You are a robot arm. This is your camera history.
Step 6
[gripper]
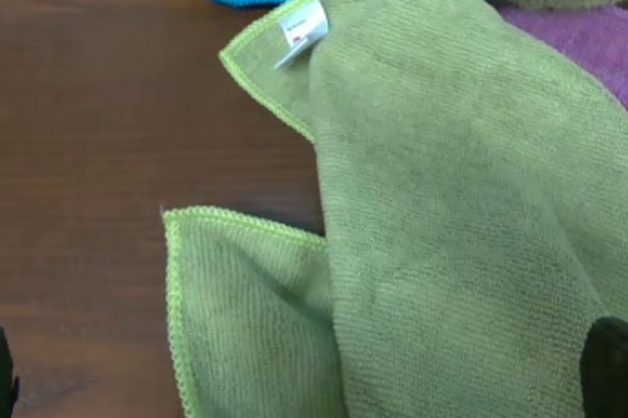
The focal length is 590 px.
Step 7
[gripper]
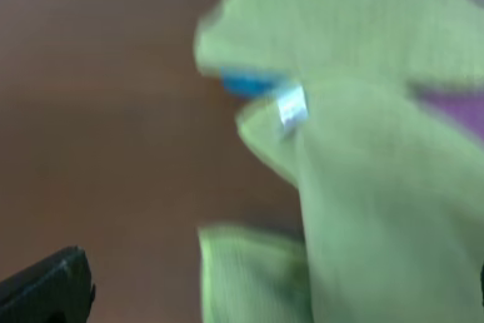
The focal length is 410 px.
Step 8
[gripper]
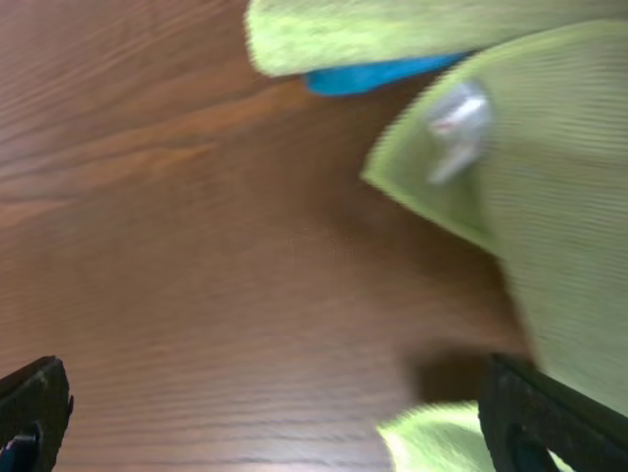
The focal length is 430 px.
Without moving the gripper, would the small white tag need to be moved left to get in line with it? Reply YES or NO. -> YES
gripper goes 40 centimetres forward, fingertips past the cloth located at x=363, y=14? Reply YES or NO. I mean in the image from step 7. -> YES
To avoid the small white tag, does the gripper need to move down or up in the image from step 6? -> Down
